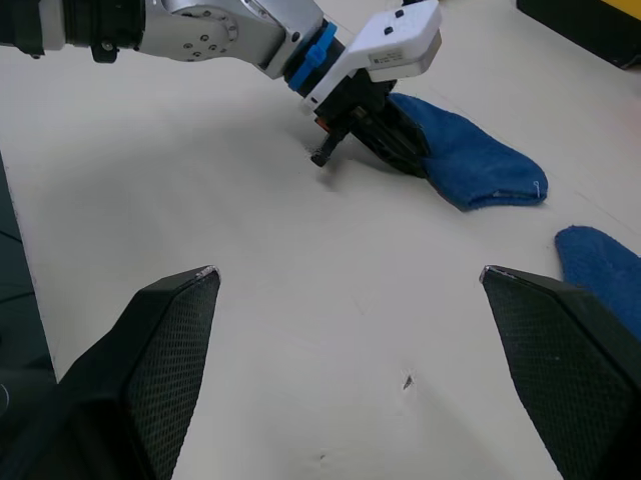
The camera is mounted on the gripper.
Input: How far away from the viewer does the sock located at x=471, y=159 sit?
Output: roughly 13.2 in
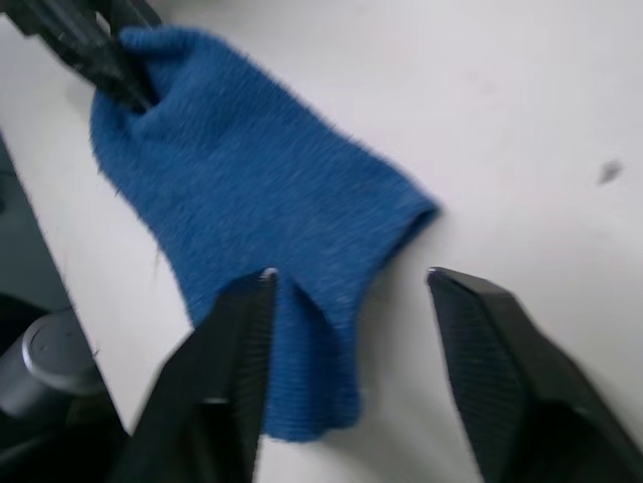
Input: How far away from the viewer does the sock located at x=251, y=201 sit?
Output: roughly 5.0 in
